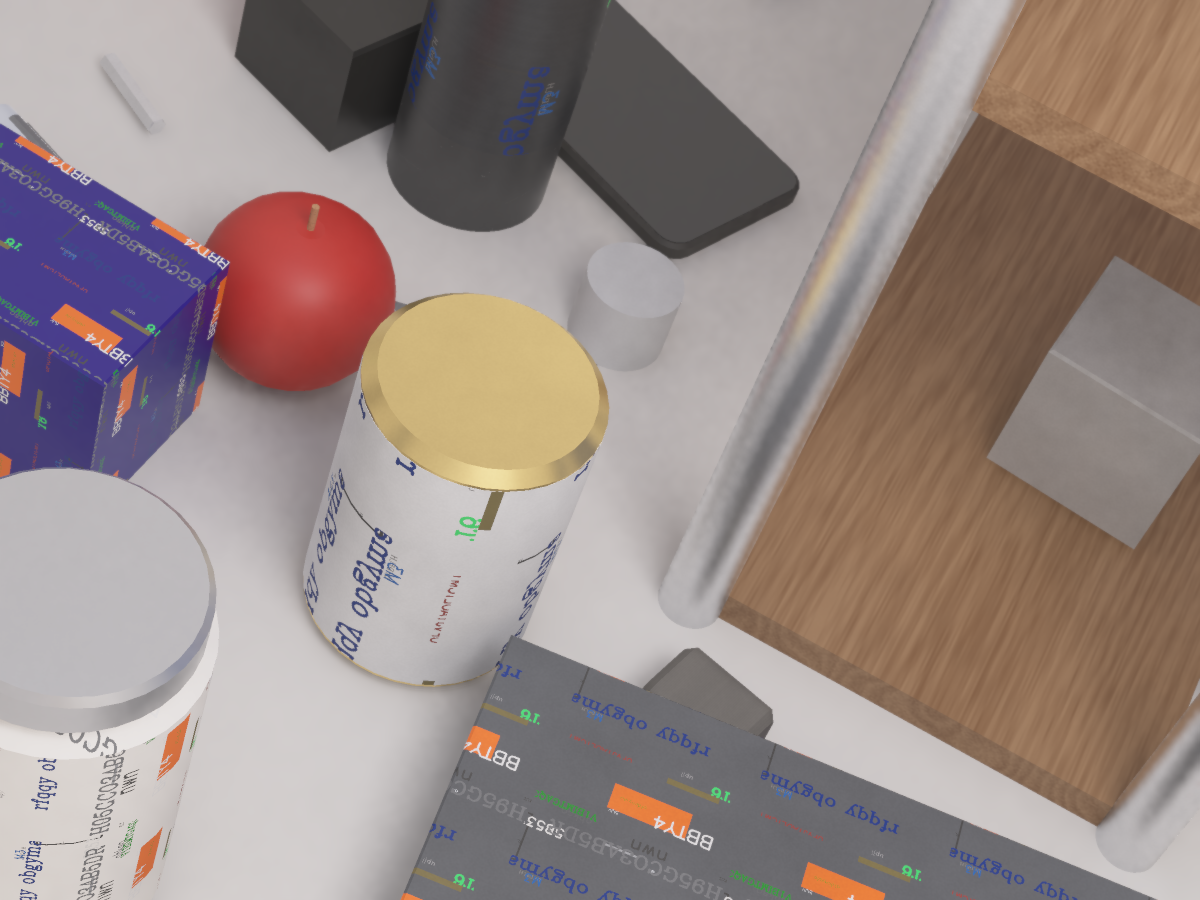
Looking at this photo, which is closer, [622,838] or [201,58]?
[622,838]

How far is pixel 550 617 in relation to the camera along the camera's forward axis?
85.1 centimetres

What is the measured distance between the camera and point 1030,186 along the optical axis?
1025mm

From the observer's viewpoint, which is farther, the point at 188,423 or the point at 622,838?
the point at 188,423

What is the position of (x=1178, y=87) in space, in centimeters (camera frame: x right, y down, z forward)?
(15.4, -9.7, 69.9)

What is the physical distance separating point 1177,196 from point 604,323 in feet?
0.899

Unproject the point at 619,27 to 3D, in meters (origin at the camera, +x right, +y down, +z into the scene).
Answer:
(0.008, -0.166, 1.028)

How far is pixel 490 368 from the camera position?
76.3 centimetres

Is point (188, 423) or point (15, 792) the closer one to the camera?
point (15, 792)

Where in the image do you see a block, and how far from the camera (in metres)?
(332,60), 0.929 metres

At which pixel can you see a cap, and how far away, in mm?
(626, 305), 906 mm

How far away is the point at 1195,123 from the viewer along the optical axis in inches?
27.22

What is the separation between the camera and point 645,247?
36.46 inches

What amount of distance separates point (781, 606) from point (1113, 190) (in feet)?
0.895

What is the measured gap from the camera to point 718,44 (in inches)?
41.34

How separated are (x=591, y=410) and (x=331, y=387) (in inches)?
6.06

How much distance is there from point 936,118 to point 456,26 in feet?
0.818

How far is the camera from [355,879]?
77.3 centimetres

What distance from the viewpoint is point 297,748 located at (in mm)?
796
